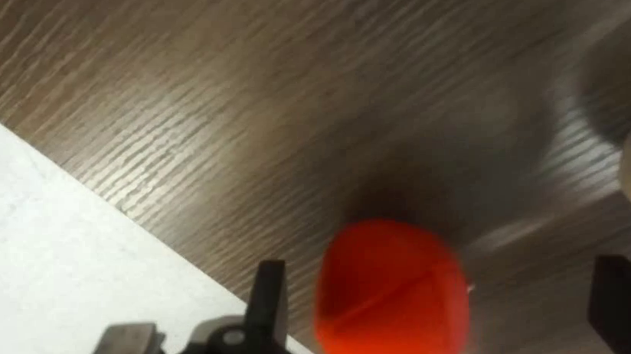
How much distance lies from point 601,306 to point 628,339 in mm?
15

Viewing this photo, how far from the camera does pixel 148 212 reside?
7.93 inches

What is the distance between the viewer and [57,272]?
1274mm

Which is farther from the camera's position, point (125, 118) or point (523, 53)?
point (125, 118)

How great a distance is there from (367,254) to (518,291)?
0.254 feet

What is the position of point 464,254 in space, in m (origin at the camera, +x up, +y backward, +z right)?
(-0.028, -0.198, 0.054)

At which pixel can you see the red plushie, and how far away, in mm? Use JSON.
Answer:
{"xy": [391, 304], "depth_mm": 154}

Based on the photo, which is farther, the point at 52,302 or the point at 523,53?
the point at 52,302

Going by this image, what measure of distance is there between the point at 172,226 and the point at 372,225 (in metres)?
0.076

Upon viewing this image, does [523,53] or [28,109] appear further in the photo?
[28,109]

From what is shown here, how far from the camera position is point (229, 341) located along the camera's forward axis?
0.111 meters

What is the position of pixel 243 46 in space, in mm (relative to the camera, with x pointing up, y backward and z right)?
(36, -160, -20)

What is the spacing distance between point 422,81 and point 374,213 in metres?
0.052

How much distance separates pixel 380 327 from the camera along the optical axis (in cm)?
15.4

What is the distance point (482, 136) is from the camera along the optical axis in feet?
0.555

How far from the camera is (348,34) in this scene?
15.5 cm

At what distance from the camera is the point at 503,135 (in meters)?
0.168

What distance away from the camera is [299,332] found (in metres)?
0.235
